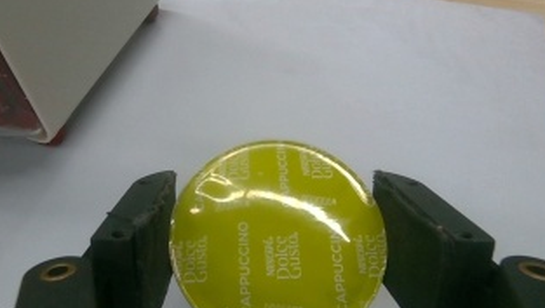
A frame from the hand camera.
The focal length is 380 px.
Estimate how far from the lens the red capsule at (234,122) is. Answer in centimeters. red capsule not visible
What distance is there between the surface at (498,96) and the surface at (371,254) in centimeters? around 20.2 cm
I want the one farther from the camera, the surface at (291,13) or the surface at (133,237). the surface at (291,13)
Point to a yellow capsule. (277,244)
